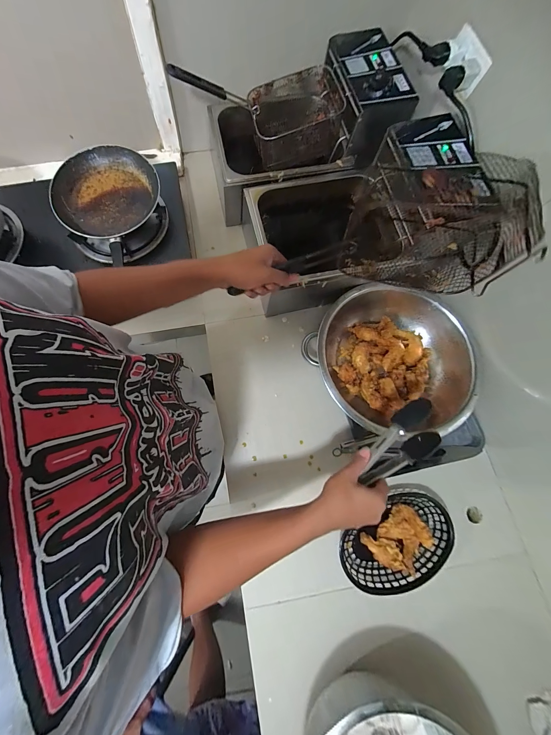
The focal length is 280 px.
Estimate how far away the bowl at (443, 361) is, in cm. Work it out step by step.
Edge pixels: (306, 360), (475, 360)
True span ≈ 38.3 cm
Apparent span = 475 - 306 = 169 px
Depth = focal length * true span / apparent span = 280 * 38.3 / 169 = 63.5 cm
